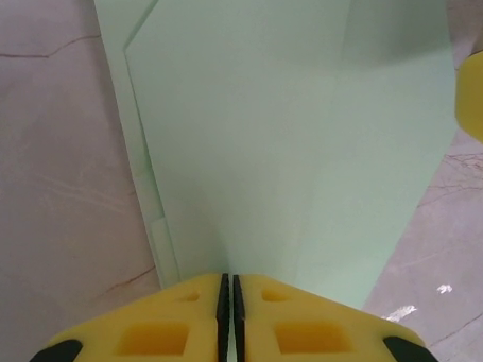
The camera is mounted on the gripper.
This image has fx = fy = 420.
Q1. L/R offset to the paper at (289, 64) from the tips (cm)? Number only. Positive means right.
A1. 1.4

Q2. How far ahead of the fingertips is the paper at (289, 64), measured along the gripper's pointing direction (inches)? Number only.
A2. 1.1

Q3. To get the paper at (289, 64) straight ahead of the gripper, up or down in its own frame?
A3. up

